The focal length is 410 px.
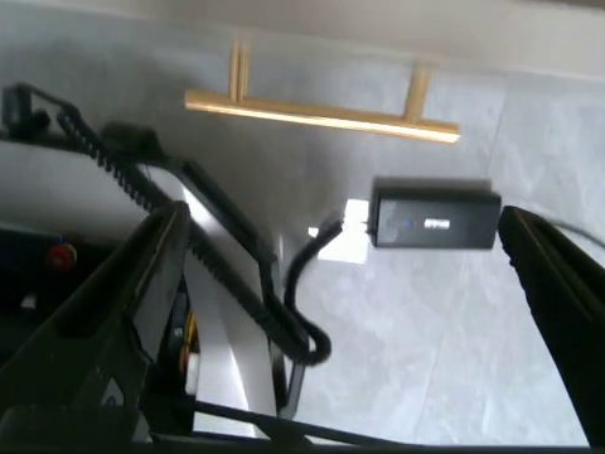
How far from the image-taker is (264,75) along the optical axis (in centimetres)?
63.7

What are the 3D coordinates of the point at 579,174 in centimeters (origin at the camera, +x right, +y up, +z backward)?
(47.8, 9.1, -68.9)

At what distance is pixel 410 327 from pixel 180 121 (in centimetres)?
54.8

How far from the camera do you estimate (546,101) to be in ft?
2.15

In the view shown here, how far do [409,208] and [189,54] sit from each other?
425mm

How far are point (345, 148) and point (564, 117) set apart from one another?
0.36 metres

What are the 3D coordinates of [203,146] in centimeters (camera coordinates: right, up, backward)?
(-16.0, 13.0, -67.3)

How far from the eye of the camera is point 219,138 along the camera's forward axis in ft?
2.20

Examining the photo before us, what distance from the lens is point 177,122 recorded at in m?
0.67

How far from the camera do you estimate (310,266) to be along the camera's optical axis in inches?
29.10

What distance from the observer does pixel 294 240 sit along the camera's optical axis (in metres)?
0.74

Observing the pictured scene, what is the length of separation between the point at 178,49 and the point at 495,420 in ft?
3.13

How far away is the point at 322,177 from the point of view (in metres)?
0.69

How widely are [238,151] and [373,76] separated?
0.25 metres

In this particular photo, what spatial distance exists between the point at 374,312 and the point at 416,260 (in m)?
0.13

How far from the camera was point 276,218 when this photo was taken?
2.360 ft

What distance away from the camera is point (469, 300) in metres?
0.76

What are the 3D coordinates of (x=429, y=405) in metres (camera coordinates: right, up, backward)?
(0.267, -0.377, -0.855)
